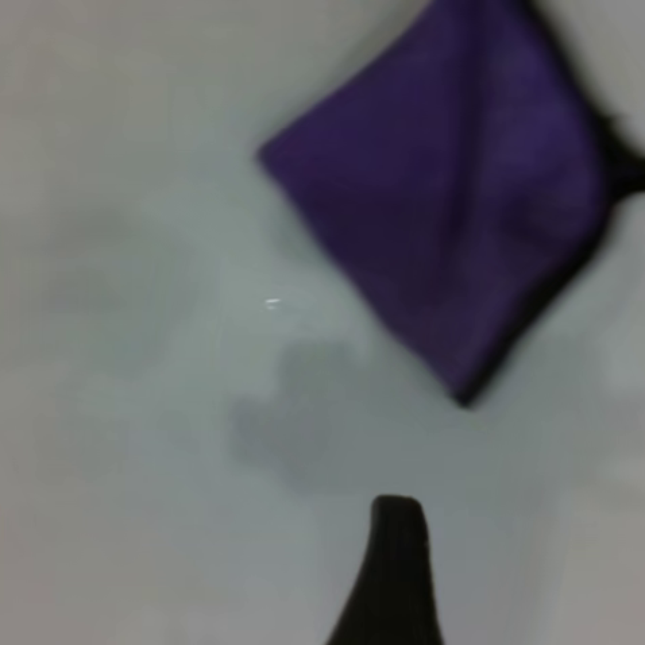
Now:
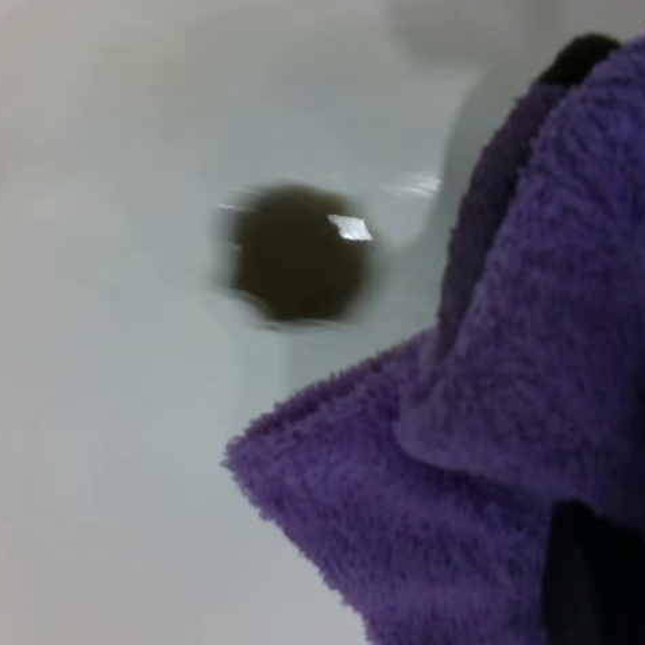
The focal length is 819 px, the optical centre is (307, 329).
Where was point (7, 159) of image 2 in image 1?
out of view
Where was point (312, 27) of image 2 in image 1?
out of view
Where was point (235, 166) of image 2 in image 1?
out of view
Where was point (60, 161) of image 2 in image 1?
out of view
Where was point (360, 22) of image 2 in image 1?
out of view
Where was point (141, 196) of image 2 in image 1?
out of view
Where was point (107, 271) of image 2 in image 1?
out of view
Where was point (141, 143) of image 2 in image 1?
out of view
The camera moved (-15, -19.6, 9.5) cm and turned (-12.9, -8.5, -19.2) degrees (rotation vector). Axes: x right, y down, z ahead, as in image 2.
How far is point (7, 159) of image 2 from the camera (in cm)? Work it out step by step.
Same point in image 1: out of view, so can't triangulate
Estimated depth ≈ 20.3 cm
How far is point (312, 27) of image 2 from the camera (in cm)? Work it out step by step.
Same point in image 1: out of view, so can't triangulate
Estimated depth ≈ 18.5 cm
